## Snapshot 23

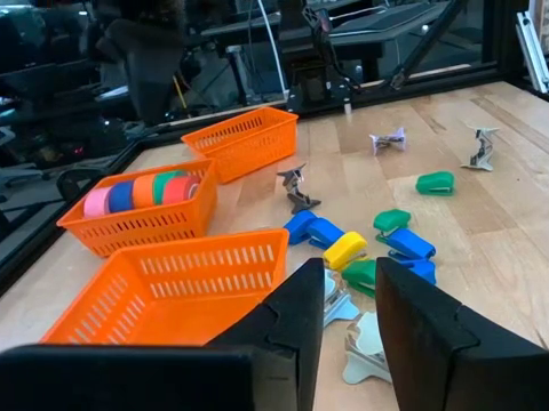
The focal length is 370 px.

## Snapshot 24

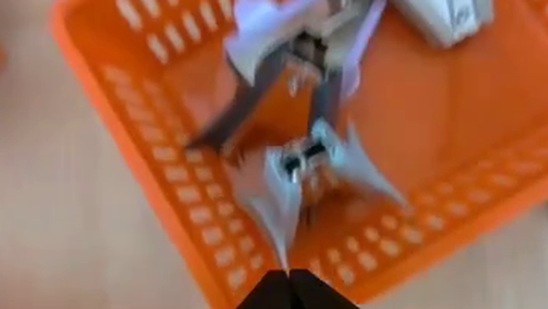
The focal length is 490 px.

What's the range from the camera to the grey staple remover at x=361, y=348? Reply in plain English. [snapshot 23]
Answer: It's about 205 mm away.
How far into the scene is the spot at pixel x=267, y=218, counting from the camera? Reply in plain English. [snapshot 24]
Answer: Roughly 142 mm.
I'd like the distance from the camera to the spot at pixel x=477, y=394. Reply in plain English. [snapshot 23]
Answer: Somewhere near 48 mm.
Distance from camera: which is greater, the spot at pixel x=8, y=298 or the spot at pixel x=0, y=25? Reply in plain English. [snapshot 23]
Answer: The spot at pixel x=0, y=25 is deeper.
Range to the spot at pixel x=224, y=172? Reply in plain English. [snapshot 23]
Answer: The spot at pixel x=224, y=172 sits about 542 mm away.
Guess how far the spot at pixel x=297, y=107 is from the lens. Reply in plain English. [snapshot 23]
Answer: Depth: 721 mm.
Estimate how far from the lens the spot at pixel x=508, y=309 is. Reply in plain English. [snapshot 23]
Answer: I'd say 245 mm.
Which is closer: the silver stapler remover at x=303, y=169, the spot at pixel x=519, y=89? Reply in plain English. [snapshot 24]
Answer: The nearer one is the silver stapler remover at x=303, y=169.
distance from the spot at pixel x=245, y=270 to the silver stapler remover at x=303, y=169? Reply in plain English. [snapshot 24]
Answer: Best guess: 33 mm.
